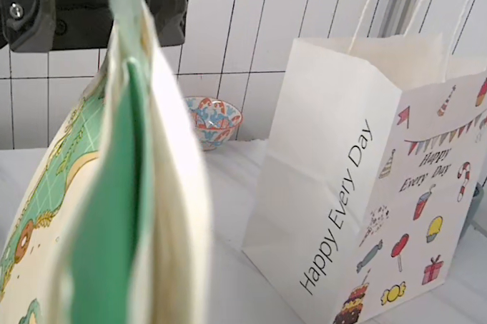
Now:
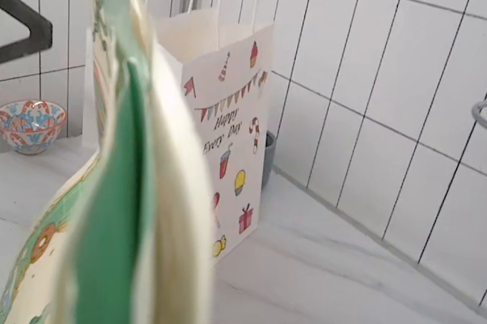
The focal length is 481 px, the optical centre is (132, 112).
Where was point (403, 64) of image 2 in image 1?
out of view
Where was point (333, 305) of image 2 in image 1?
out of view
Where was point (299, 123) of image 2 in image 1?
out of view
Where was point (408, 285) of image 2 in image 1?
out of view
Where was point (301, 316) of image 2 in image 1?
out of view
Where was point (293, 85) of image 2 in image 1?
out of view
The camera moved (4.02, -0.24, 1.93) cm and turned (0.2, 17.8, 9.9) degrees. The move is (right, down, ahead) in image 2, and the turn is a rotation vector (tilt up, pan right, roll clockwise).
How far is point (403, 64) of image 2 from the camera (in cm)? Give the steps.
Match in image 1: out of view, so can't triangulate
Estimated depth: about 61.3 cm
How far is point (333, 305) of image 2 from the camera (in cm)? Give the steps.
Match in image 1: out of view, so can't triangulate
Estimated depth: about 54.7 cm
